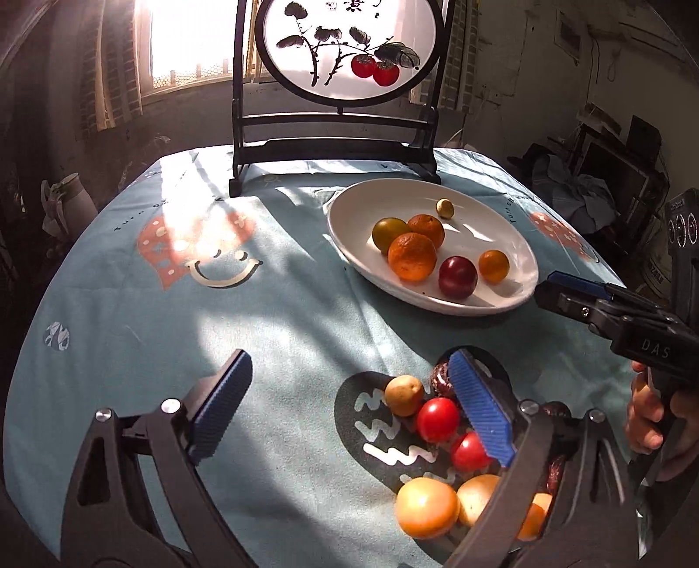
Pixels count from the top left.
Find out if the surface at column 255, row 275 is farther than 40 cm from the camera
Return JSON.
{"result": false}
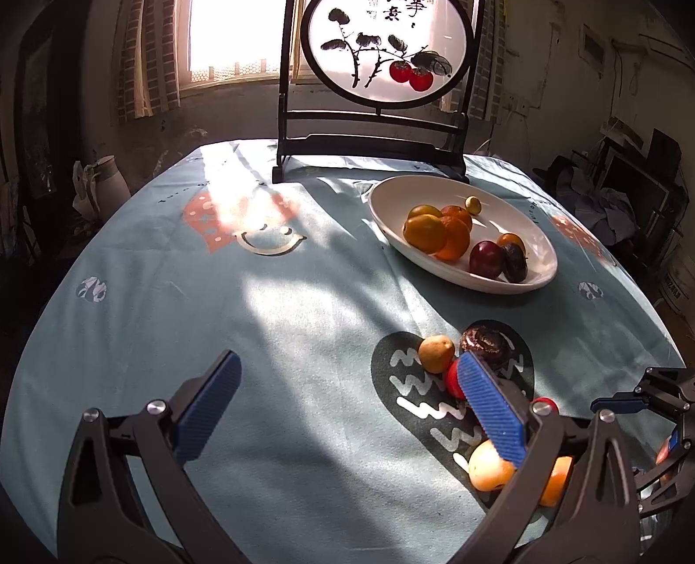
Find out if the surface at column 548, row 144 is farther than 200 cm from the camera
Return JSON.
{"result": false}
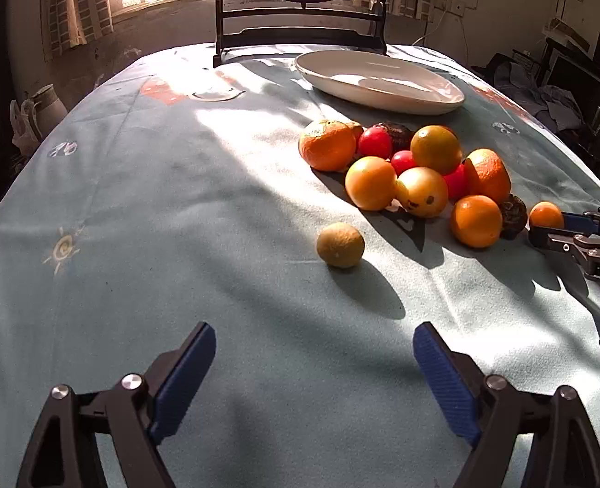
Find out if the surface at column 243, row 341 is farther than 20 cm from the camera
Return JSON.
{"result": false}
